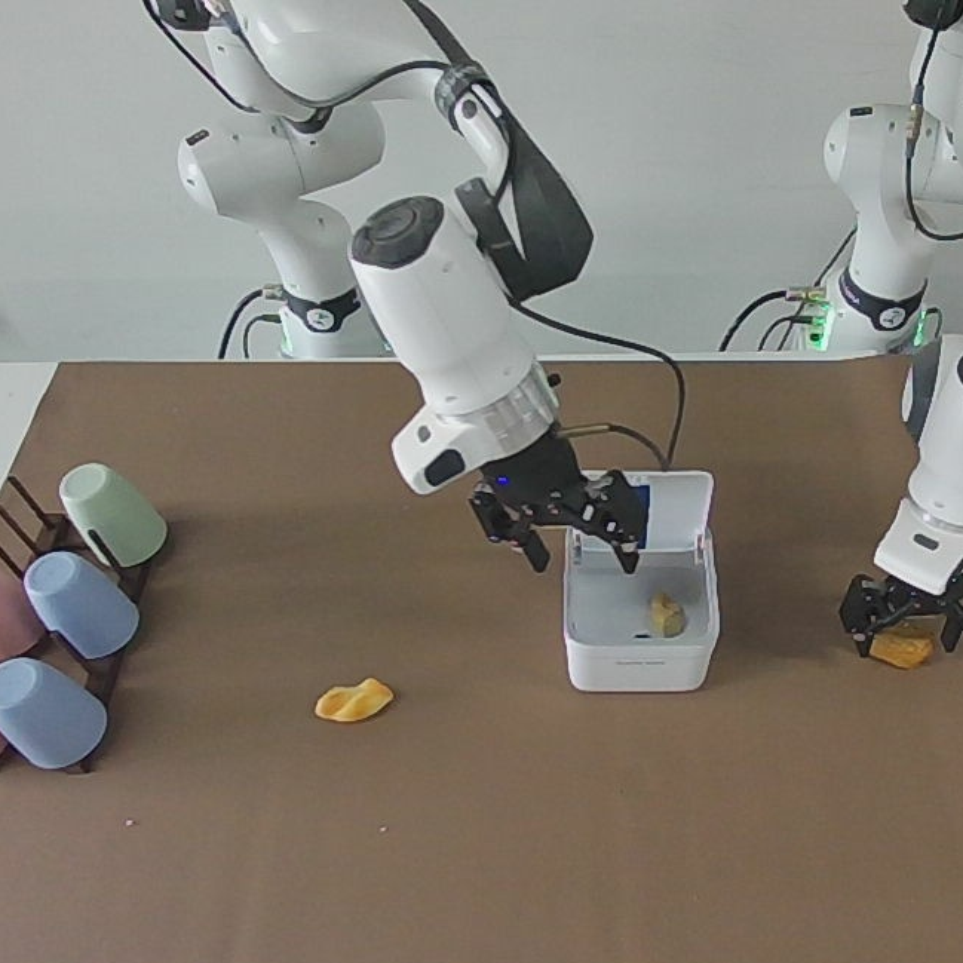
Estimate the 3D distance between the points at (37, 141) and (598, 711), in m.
1.492
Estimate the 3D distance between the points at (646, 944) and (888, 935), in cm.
21.8
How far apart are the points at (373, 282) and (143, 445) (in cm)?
70.8
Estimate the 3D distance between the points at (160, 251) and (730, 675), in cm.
151.0
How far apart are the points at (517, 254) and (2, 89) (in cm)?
139.9
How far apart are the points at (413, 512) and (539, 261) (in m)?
0.486
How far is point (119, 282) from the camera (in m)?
1.861
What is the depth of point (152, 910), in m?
0.822
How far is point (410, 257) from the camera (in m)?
0.576
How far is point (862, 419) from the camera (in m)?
1.190
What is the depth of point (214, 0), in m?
0.753
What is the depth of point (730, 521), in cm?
108.9
